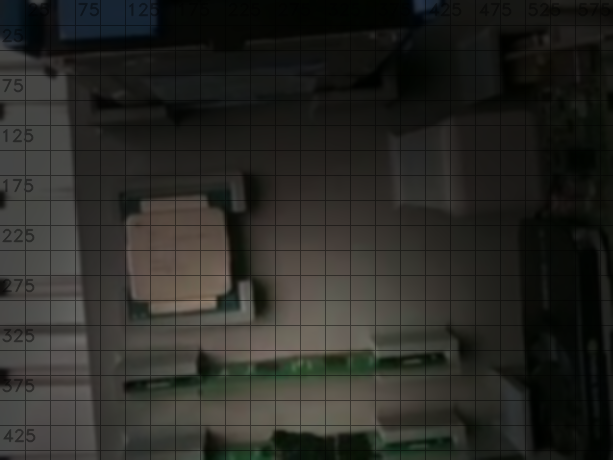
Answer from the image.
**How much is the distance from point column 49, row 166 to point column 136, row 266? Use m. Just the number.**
0.064

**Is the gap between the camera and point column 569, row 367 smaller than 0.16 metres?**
No.

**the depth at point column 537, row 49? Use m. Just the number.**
0.308

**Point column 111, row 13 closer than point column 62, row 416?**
Yes.

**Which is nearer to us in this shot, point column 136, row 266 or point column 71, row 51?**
point column 71, row 51

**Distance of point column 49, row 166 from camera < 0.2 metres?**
No.

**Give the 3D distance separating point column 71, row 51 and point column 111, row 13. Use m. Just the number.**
0.015

